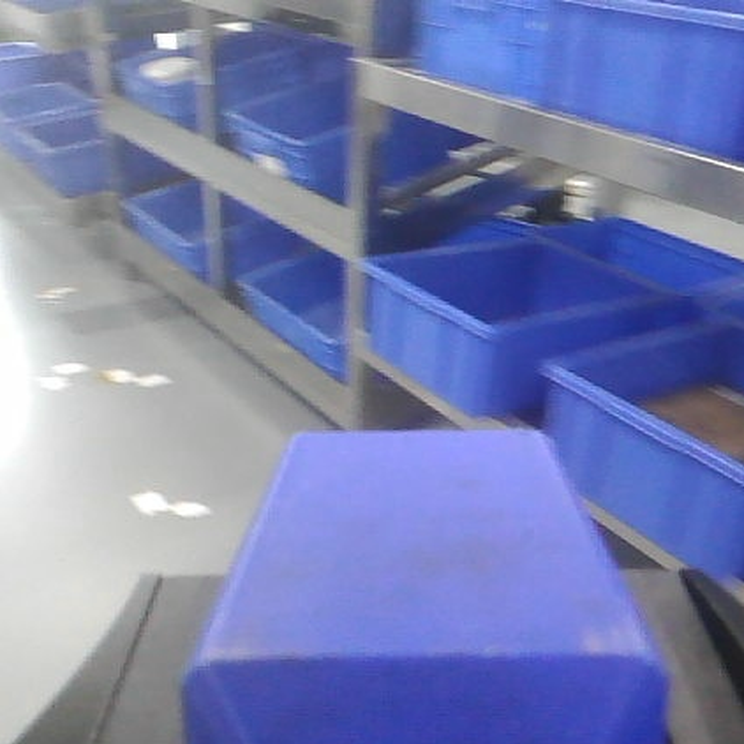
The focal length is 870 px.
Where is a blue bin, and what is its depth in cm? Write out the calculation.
Pixel: (427, 669)
Edges: (201, 639), (649, 639)
Size in pixels = 649 − 201 = 448 px
Physical size ≈ 3.9 cm
Distance from the camera = focal length × physical size ÷ size in pixels = 870 × 3.9 ÷ 448 = 7.6 cm
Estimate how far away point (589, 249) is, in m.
2.024
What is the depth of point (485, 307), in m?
1.792
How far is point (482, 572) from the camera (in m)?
0.086
